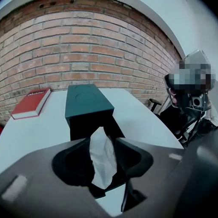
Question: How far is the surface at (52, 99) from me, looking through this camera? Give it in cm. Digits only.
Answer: 29.0

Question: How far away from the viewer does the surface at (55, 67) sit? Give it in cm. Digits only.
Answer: 27.4

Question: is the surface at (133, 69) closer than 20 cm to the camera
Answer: Nope

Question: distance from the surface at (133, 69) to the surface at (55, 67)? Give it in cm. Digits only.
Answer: 59.7

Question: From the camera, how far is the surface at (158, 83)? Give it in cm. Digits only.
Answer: 74.6

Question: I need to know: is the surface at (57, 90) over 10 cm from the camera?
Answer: Yep

